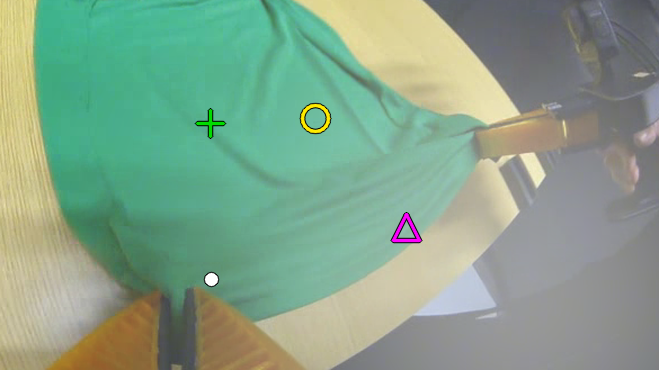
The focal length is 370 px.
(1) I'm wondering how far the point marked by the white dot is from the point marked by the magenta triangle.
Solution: Looks like 15.4 cm.
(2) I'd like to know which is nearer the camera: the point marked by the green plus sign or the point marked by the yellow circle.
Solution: Going with the point marked by the green plus sign.
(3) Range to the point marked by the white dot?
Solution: Its depth is about 18.5 cm.
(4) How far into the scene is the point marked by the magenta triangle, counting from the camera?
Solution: I'd estimate 27.6 cm.
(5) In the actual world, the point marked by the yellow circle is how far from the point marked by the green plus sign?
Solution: I'd say 8.9 cm.
